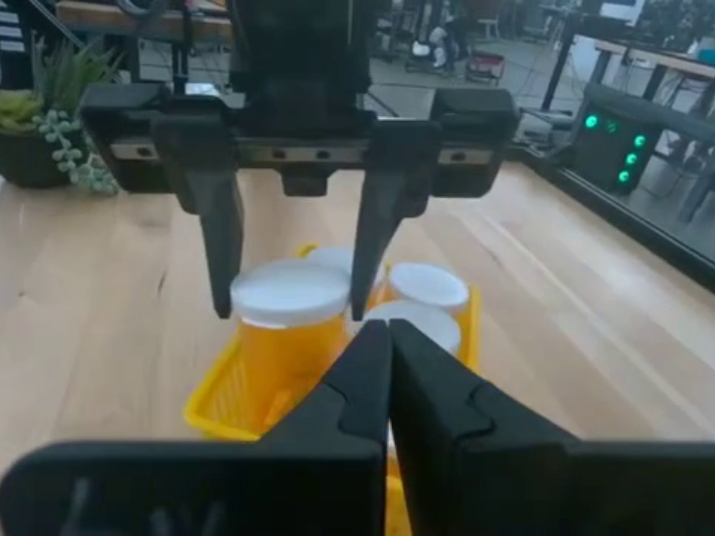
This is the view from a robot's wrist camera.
Input: When you look at this picture and think about how far things are from the camera, which would you say is nearer, the surface at (440, 118) or the surface at (106, 240)? Tell me briefly.
Output: It's the surface at (440, 118).
Input: From the camera's point of view, is the surface at (40, 143) more than 0.2m away? Write 1 for yes and 0 for no.
Output: 1
Input: Compare the depth of the surface at (414, 249) and the surface at (277, 113). Which is farther? Tell me briefly.
Output: I think the surface at (414, 249).
Input: is the surface at (344, 304) nearer to camera compared to the surface at (508, 454)
Write 1 for yes and 0 for no.
Output: 0
Input: Determine the distance from the surface at (344, 304) to the surface at (414, 249). Tell me briefly.
Output: They're about 0.261m apart.
